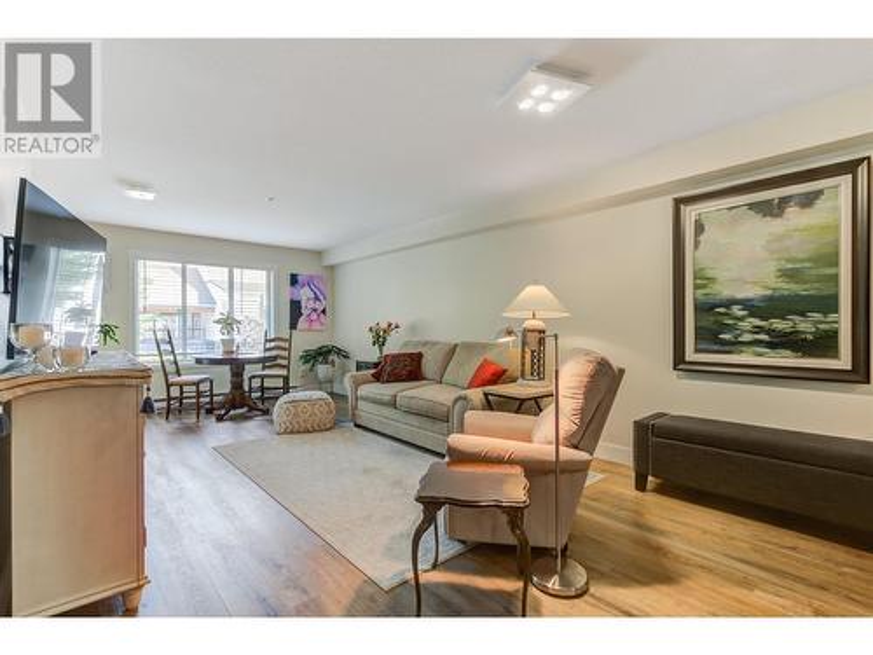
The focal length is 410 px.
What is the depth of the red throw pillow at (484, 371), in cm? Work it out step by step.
Opposite edges: (488, 358), (471, 388)
Actual size ~ 31.1 cm
Size in the image = sqrt((488 - 471)**2 + (388 - 358)**2) = 34 px
Distance = focal length * actual size / size in the image = 410 * 31.1 / 34 = 375.0 cm
